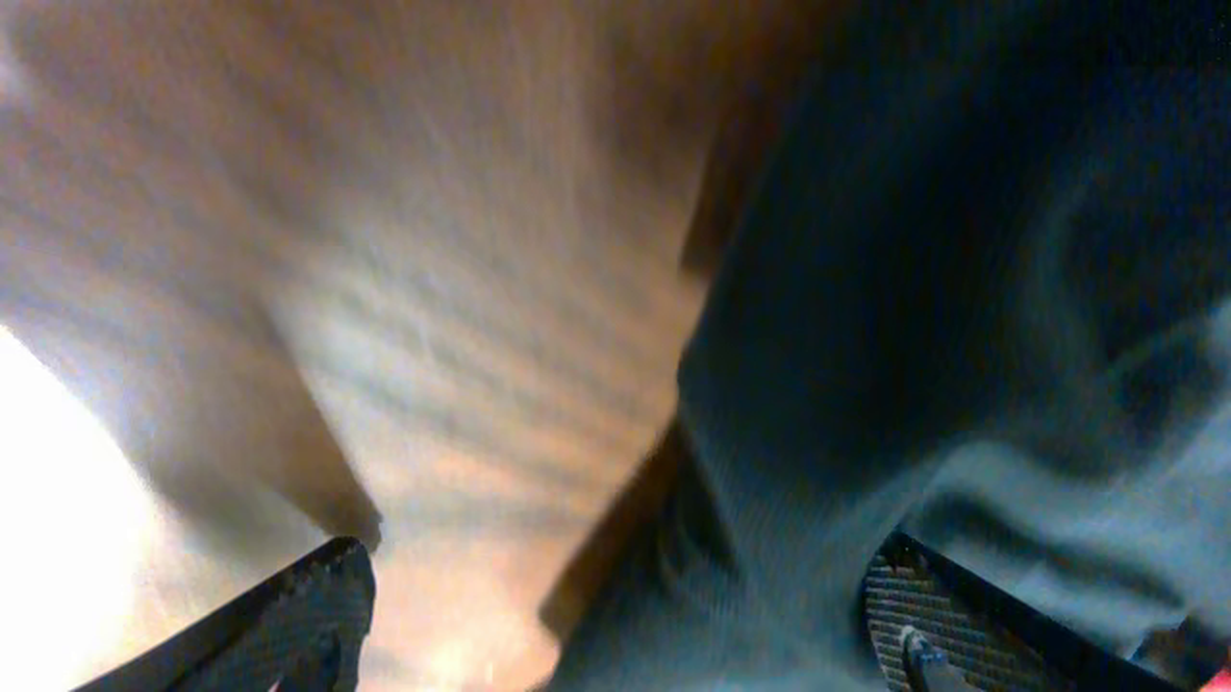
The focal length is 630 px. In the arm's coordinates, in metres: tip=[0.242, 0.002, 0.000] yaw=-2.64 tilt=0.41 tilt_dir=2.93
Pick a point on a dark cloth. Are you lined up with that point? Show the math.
Dark cloth: pixel (887, 420)
Spot straight below the gripper: (586, 489)
Error right in the picture ≈ 0.046 m
Error up in the picture ≈ 0.016 m
Picture right, in the arm's axes = (cos(yaw), sin(yaw)) = (cos(-2.64), sin(-2.64)) = (-0.877, -0.481)
Picture up, in the arm's axes = (-sin(yaw), cos(yaw)) = (0.481, -0.877)
Move = error right · picture right + error up · picture up = 0.046 · (-0.877, -0.481) + 0.016 · (0.481, -0.877) = (-0.033, -0.036) m
Goal = tip + move = (0.242, 0.002) + (-0.033, -0.036) = (0.209, -0.034) m
Distance to move = √((-0.033)² + (-0.036)²) = 0.049 m
Lined up (within 0.02 m)? 0.049 ≥ 0.02, so no
